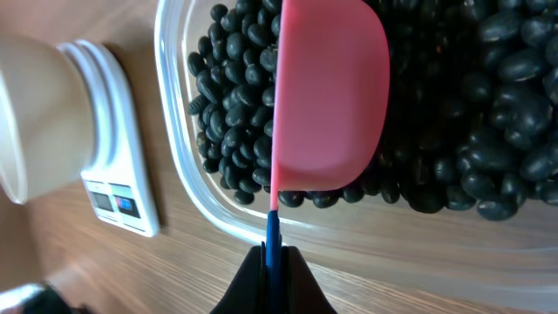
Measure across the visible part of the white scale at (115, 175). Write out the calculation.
Physical span ~ 21.4 cm
Edges: (86, 41), (126, 228)
Span in pixels = sqrt((126 - 86)**2 + (228 - 41)**2) = 191 px
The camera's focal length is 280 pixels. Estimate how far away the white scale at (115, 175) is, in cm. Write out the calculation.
Distance = focal length * physical span / span in pixels = 280 * 21.4 / 191 = 31.4 cm
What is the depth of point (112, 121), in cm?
28.2
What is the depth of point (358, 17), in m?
0.089
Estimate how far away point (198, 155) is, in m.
0.136
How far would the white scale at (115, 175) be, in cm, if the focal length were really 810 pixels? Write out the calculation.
Distance = focal length * physical span / span in pixels = 810 * 21.4 / 191 = 90.8 cm
